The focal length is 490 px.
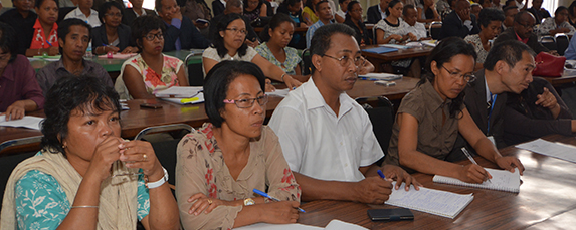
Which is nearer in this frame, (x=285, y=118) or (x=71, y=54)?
(x=285, y=118)

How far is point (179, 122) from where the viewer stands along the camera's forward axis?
246 cm

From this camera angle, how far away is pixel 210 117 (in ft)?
5.10

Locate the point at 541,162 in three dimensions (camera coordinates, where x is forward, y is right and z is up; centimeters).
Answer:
(202, 104, -19)

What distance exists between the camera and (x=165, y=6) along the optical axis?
231 inches

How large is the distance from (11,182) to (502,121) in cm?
247

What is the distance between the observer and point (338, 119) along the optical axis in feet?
6.59

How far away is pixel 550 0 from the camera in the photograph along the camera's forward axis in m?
16.4

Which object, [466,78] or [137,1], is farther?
[137,1]

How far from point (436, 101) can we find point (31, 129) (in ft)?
6.15

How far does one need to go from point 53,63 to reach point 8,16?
2544mm

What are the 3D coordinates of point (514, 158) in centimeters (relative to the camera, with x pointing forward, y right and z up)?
(194, 90, -17)

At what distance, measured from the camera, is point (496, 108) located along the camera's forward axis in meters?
2.73

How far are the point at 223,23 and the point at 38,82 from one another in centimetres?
142

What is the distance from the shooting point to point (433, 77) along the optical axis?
2288 millimetres

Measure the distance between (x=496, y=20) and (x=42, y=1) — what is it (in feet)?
15.3

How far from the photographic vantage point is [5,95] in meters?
2.76

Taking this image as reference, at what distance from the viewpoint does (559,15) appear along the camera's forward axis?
30.8 feet

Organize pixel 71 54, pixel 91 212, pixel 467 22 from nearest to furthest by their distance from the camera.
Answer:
pixel 91 212 → pixel 71 54 → pixel 467 22

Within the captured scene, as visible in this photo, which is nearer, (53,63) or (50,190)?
(50,190)

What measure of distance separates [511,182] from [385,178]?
438 mm

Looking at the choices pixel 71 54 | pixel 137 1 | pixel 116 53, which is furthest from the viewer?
pixel 137 1

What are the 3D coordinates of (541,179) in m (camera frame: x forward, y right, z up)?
(1.81, 0.94, -0.24)
